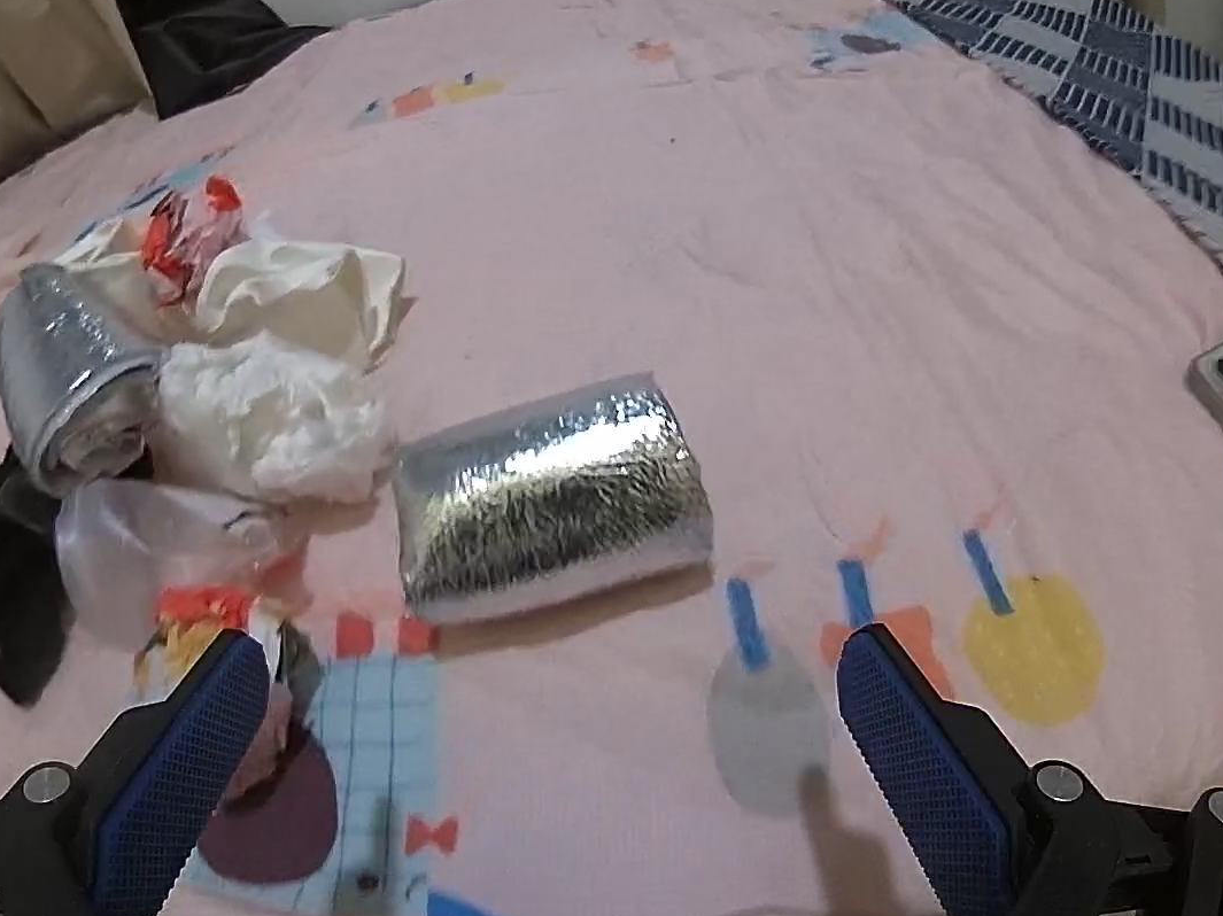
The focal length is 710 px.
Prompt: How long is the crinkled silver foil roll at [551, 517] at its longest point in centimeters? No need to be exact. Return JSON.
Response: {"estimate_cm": 8}

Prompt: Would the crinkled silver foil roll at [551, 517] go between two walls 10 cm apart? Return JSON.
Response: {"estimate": true}

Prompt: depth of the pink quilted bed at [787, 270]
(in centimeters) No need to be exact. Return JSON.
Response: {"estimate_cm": 28}

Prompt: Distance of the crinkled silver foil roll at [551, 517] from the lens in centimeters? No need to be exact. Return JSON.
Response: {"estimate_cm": 17}

